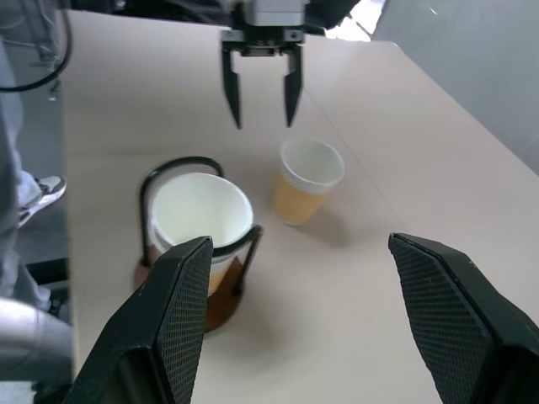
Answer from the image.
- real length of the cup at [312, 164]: 98 millimetres.
